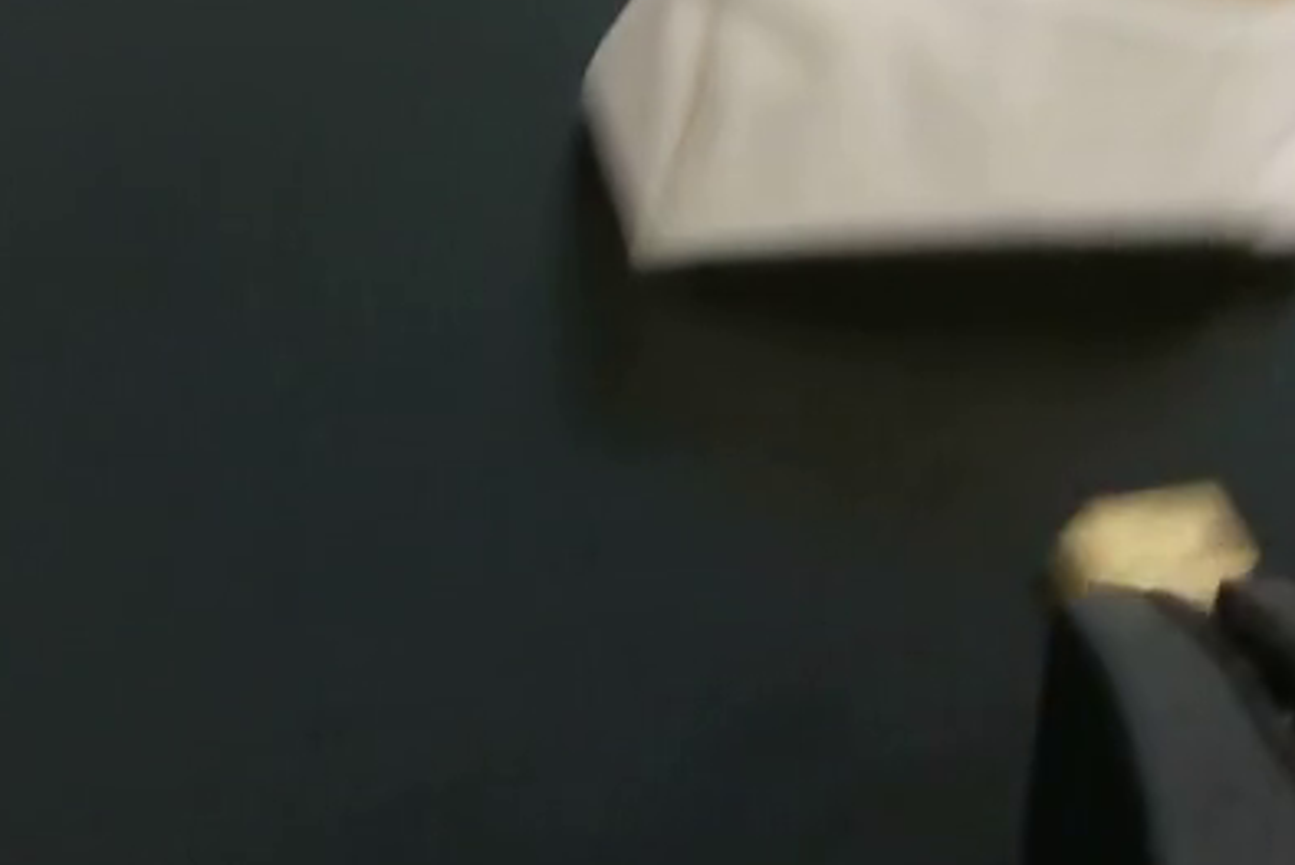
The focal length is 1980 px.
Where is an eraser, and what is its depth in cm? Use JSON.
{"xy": [1155, 544], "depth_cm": 44.9}
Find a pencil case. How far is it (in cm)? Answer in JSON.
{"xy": [1023, 74], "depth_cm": 45.8}
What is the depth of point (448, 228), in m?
0.504
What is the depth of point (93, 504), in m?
0.437
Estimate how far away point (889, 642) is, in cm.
43.4
